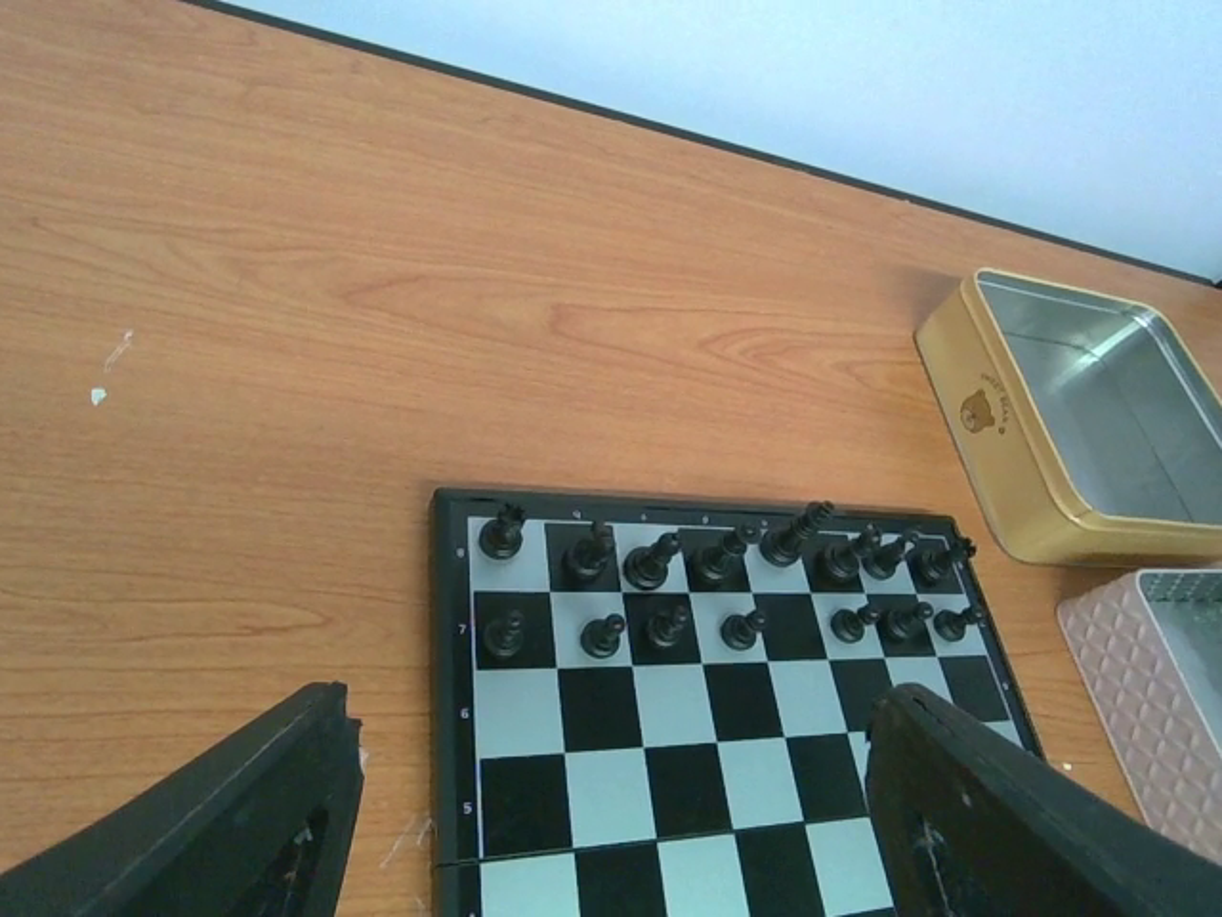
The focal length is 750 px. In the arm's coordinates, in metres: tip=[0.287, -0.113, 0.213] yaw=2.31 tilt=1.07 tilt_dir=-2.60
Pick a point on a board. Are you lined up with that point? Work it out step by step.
Board: pixel (680, 782)
Spot straight below the gripper: (412, 879)
Offset right in the picture ≈ 0.093 m
Offset up in the picture ≈ 0.035 m
Picture right, in the arm's axes = (cos(yaw), sin(yaw)) = (cos(2.31), sin(2.31)) = (-0.674, 0.739)
Picture up, in the arm's axes = (-sin(yaw), cos(yaw)) = (-0.739, -0.674)
Move = offset right · picture right + offset up · picture up = 0.093 · (-0.674, 0.739) + 0.035 · (-0.739, -0.674) = (-0.089, 0.045) m
Goal = tip + move = (0.287, -0.113) + (-0.089, 0.045) = (0.198, -0.068) m
Distance to move = √((-0.089)² + 0.045²) = 0.100 m
Lined up (within 0.02 m)? 0.100 ≥ 0.02, so no
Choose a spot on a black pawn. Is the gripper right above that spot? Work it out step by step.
Black pawn: pixel (783, 543)
Spot straight below the gripper: (412, 879)
Offset right in the picture ≈ 0.144 m
Offset up in the picture ≈ 0.140 m
Picture right, in the arm's axes = (cos(yaw), sin(yaw)) = (cos(2.31), sin(2.31)) = (-0.674, 0.739)
Picture up, in the arm's axes = (-sin(yaw), cos(yaw)) = (-0.739, -0.674)
Move = offset right · picture right + offset up · picture up = 0.144 · (-0.674, 0.739) + 0.140 · (-0.739, -0.674) = (-0.201, 0.012) m
Goal = tip + move = (0.287, -0.113) + (-0.201, 0.012) = (0.086, -0.101) m
Distance to move = √((-0.201)² + 0.012²) = 0.201 m
Lined up (within 0.02 m)? 0.201 ≥ 0.02, so no
